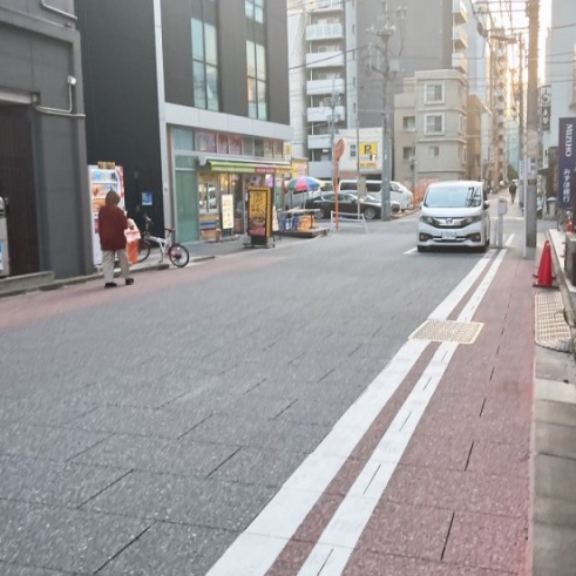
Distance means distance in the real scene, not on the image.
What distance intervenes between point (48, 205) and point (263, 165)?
14427 millimetres

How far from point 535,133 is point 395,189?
78.7ft

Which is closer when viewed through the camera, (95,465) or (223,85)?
(95,465)

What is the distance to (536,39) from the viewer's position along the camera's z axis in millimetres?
18440

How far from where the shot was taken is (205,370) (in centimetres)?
662

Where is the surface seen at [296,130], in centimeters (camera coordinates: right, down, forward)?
(75, -1429, 6198)

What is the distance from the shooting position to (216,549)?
329 cm

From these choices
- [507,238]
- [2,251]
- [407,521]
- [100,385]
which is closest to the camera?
[407,521]

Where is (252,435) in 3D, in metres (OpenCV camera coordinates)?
(-0.24, 1.02, 4.82)

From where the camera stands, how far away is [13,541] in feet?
11.3

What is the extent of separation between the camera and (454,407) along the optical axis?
211 inches

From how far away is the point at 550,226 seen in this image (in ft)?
92.5

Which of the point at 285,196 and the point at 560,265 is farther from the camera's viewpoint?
the point at 285,196

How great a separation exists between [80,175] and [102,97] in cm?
779

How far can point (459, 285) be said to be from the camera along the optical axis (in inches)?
482

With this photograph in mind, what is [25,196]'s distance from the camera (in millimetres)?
13430

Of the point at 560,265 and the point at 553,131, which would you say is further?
the point at 553,131

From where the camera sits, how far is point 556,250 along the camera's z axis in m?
12.7

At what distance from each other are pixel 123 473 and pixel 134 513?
0.56 metres

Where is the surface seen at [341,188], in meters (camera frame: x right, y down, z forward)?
(3.58, -6.62, 45.25)

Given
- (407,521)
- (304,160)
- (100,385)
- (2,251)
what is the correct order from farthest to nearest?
(304,160), (2,251), (100,385), (407,521)

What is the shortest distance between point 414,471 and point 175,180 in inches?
744

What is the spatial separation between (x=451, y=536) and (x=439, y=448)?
1.18 m
